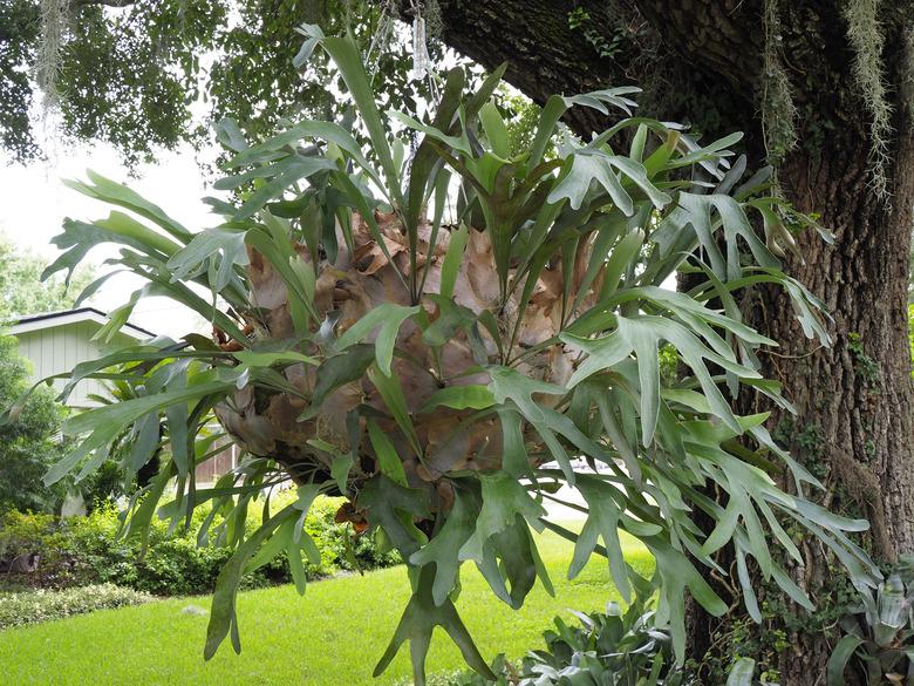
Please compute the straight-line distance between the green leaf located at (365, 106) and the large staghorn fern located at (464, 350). Approx. 0.48 meters
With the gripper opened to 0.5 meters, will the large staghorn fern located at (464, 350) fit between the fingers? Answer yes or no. No
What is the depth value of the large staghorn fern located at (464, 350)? Approx. 2.39 meters
